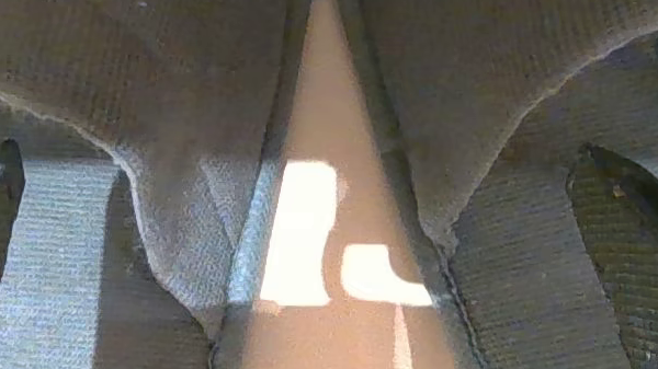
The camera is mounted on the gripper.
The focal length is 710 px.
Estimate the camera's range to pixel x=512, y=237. 16.4 cm
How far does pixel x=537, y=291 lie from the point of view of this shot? 16.0 cm
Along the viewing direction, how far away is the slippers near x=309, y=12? 17.9 cm
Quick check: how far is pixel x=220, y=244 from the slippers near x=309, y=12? 6.4 cm
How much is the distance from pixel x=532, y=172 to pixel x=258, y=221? 6.4 cm
